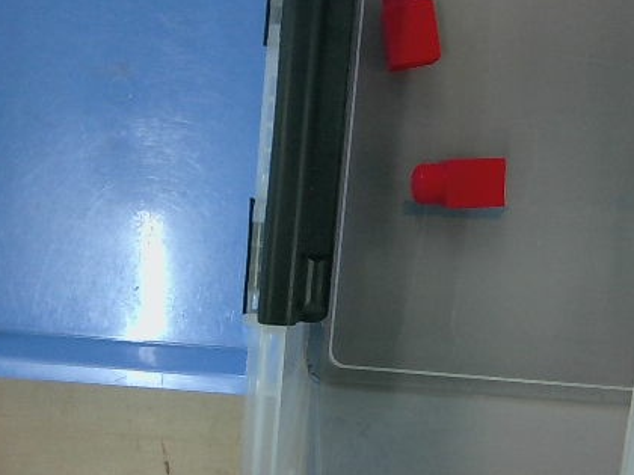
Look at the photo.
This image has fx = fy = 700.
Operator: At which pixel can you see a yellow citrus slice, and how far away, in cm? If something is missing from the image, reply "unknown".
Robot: unknown
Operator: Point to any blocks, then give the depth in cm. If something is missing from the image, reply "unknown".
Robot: column 461, row 184, 43.9 cm
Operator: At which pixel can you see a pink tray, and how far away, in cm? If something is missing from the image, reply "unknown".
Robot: unknown
